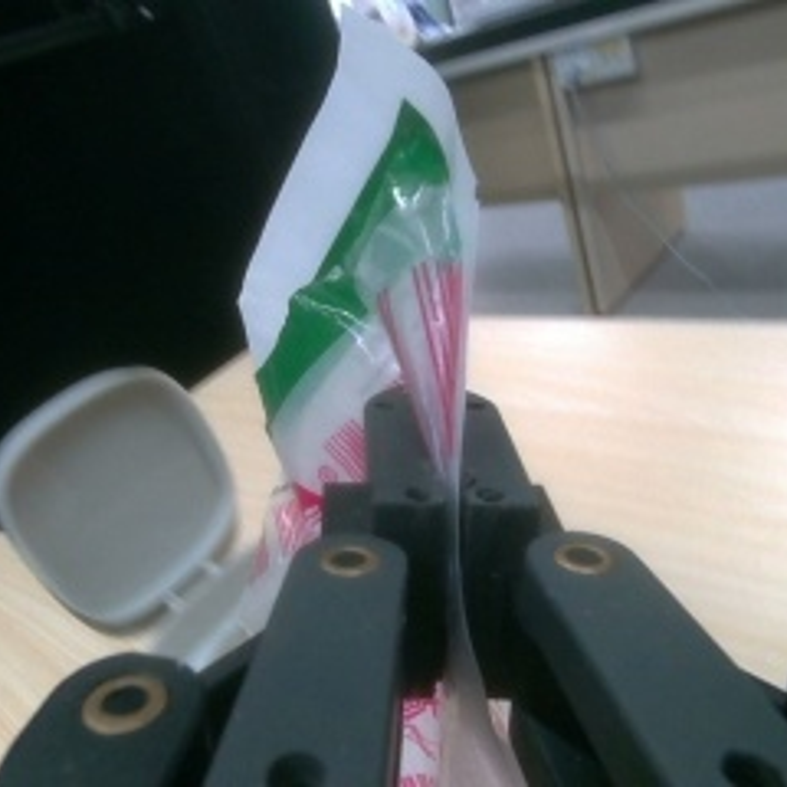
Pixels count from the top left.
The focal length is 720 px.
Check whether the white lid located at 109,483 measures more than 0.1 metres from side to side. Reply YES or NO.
NO
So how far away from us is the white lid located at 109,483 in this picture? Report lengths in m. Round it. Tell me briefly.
The white lid located at 109,483 lies at roughly 0.24 metres from the camera.
